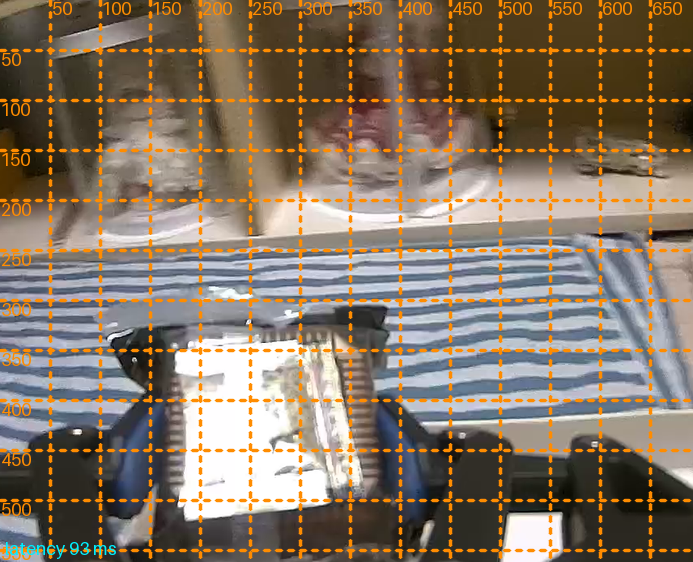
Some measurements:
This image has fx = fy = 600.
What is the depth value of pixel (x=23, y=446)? From the viewpoint of this photo, pixel (x=23, y=446) is 14.7 inches away.
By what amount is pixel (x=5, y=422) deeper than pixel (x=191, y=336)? The additional distance from the camera to pixel (x=5, y=422), beyond pixel (x=191, y=336), is 10.5 inches.
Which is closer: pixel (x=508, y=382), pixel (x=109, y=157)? Checking pixel (x=508, y=382) against pixel (x=109, y=157), the one with less depth is pixel (x=508, y=382).
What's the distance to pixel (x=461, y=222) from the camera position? In camera coordinates, pixel (x=461, y=222) has a depth of 20.7 inches.
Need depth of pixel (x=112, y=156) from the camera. The image puts pixel (x=112, y=156) at a depth of 21.6 inches.
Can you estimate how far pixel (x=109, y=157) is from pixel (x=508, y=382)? The distance of pixel (x=508, y=382) from pixel (x=109, y=157) is about 16.6 inches.
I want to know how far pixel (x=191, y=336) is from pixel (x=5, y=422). The Euclidean distance from pixel (x=191, y=336) to pixel (x=5, y=422) measures 14.1 inches.
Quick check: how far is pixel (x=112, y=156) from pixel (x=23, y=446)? The distance separating pixel (x=112, y=156) and pixel (x=23, y=446) is roughly 11.8 inches.
